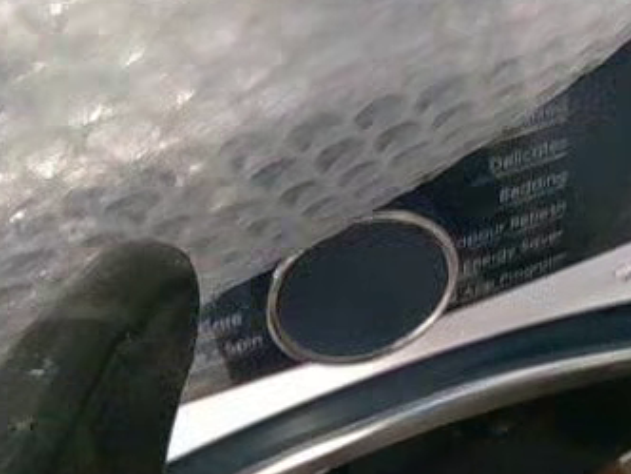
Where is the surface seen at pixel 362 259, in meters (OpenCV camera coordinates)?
(0.011, 0.006, 0.182)

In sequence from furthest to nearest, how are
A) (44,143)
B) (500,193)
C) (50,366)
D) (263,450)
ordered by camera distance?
(263,450) → (500,193) → (44,143) → (50,366)

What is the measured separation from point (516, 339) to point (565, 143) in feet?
0.315

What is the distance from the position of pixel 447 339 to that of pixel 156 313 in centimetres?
17.4

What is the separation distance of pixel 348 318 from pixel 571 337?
92 mm

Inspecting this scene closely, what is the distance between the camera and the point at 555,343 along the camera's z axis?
0.257 m

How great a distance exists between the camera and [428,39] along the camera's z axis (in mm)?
106

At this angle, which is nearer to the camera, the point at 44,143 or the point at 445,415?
the point at 44,143

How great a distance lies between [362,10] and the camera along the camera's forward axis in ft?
0.322

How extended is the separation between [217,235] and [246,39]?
4.1 centimetres

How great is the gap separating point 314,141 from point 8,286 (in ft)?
0.164

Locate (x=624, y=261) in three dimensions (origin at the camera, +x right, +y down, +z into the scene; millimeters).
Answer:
(100, 8, 244)

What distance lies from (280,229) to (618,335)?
0.564ft

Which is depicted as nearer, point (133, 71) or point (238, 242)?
point (133, 71)

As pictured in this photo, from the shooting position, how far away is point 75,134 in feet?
0.324

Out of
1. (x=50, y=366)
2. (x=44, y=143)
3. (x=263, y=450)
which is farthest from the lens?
(x=263, y=450)

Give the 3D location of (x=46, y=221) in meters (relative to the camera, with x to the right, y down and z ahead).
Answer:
(-0.037, -0.002, 0.108)

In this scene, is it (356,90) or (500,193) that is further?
(500,193)

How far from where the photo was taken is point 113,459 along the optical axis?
7.2 cm

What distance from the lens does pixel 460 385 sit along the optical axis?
25.4 cm

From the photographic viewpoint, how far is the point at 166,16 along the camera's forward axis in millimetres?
89

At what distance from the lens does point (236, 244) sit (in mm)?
135

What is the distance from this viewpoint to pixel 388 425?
257 millimetres
